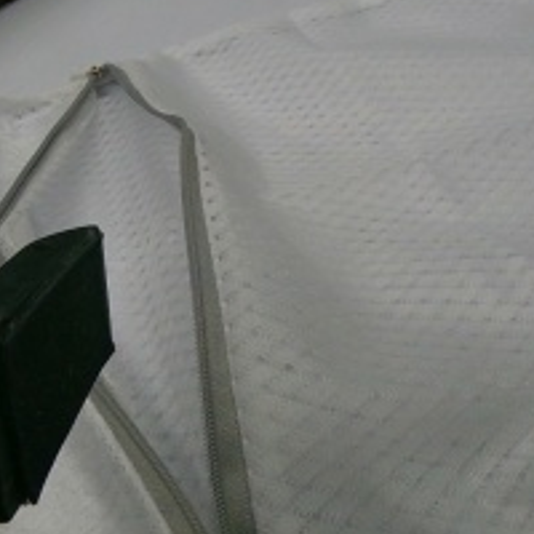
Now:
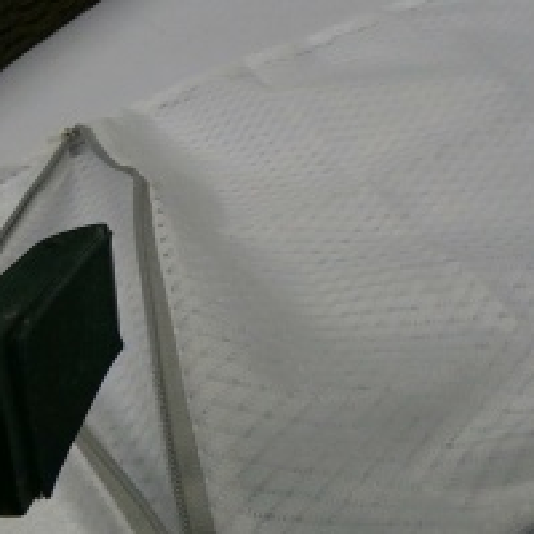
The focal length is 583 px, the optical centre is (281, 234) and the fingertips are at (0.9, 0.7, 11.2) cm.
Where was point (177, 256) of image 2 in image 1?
[226, 222]
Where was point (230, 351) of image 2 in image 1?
[281, 332]
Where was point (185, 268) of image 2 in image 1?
[235, 235]
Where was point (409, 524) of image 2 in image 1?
out of view
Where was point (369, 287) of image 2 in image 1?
[424, 274]
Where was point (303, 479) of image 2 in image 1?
[353, 479]
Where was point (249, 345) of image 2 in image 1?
[301, 327]
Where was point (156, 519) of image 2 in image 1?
[188, 507]
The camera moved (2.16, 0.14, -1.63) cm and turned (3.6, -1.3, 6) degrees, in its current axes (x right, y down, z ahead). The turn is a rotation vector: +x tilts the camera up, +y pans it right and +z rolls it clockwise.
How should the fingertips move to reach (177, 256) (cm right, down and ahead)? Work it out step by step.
Match in image 1: (226, 222)
Lens distortion: small
Without the rotation = (226, 222) rotated by (-3.6, 1.3, -6) degrees = (240, 264)
Parallax in x = 240 − 177 = 63 px
Pixels from centre = 240 − 281 = -41 px
Depth = (focal length × move right − pixels from centre × move ahead) / parallax = (583 × 2.16 − (-41) × (-1.63)) / 63 = (1259.28 − 66.83) / 63 = 1192.45 / 63 = 18.9 cm
Right of the camera = (x − centre x) × depth / focal length = (177 − 281) × 18.9 / 583 = -3.4 cm
Down from the camera = (y − centre y) × depth / focal length = (256 − 234) × 18.9 / 583 = 0.7 cm
Offset = (right, down, depth) − fingertips = (-3.4, 0.7, 18.9) − (0.9, 0.7, 11.2) = (-4.3, 0.0, 7.7) cm
Between the fingers? no
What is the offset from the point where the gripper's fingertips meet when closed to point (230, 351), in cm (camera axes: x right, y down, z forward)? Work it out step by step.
Match in image 1: (281, 332)
Lens distortion: small
Without the rotation = (281, 332) rotated by (-3.6, 1.3, -6) degrees = (307, 369)
Parallax in x = 307 − 230 = 77 px
Pixels from centre = 307 − 281 = 26 px
Depth = (focal length × move right − pixels from centre × move ahead) / parallax = (583 × 2.16 − 26 × (-1.63)) / 77 = (1259.28 − (-42.38)) / 77 = 1301.66 / 77 = 16.9 cm
Right of the camera = (x − centre x) × depth / focal length = (230 − 281) × 16.9 / 583 = -1.5 cm
Down from the camera = (y − centre y) × depth / focal length = (351 − 234) × 16.9 / 583 = 3.4 cm
Offset = (right, down, depth) − fingertips = (-1.5, 3.4, 16.9) − (0.9, 0.7, 11.2) = (-2.4, 2.7, 5.7) cm
Between the fingers? no
